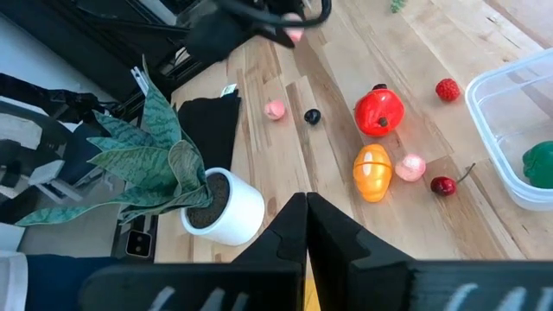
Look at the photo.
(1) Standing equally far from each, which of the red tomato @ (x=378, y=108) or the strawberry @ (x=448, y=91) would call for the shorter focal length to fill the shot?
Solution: the red tomato
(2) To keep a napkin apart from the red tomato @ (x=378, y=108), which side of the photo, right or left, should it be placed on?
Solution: left
